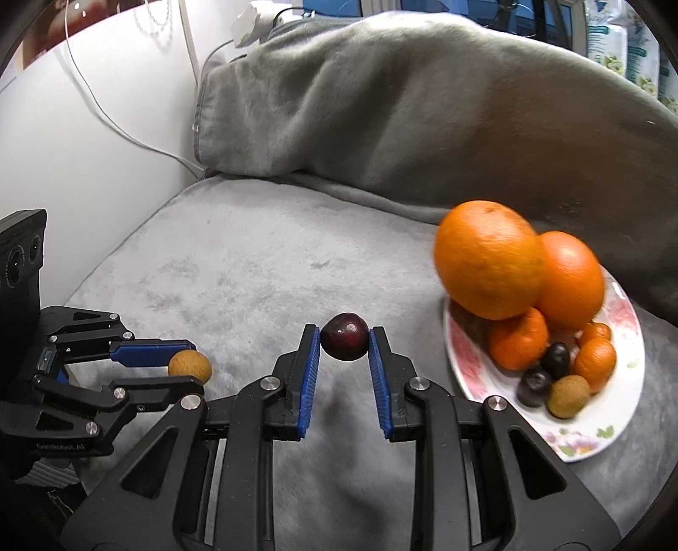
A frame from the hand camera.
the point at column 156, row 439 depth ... 0.045 m
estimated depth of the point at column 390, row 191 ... 0.269 m
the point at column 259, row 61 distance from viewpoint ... 0.217 m
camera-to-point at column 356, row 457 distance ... 0.115 m
